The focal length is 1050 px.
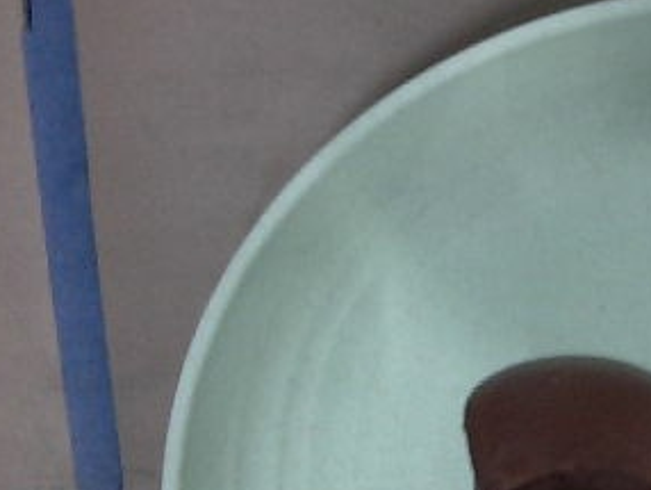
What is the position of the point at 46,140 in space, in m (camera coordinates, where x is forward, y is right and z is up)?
(0.215, -0.054, 0.021)

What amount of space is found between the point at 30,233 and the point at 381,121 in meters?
0.084

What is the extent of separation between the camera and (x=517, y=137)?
0.188 metres

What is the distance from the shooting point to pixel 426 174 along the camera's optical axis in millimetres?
191

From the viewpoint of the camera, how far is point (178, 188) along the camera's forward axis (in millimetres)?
213

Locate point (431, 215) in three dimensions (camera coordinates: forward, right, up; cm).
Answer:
(19.7, 2.0, 0.5)

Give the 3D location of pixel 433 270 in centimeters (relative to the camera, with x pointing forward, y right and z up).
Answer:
(20.2, 2.1, -0.5)

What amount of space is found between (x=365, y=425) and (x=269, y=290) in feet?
0.128

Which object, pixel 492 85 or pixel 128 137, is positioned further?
pixel 128 137

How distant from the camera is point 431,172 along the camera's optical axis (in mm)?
191

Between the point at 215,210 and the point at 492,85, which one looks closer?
the point at 492,85

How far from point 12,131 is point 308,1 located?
0.211 feet

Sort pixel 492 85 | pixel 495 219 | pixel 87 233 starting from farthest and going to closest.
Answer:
pixel 87 233, pixel 495 219, pixel 492 85

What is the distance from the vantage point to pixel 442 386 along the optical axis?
0.210m

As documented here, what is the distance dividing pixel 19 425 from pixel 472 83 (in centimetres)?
12.4

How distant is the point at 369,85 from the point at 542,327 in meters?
0.057

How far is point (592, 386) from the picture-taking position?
139mm

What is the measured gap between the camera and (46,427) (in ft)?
0.765

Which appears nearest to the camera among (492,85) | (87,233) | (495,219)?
(492,85)

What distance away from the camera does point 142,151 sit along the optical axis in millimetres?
212

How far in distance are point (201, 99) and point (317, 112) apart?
0.023 metres

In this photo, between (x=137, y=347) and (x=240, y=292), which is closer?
(x=240, y=292)

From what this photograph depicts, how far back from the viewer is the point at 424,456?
215 millimetres
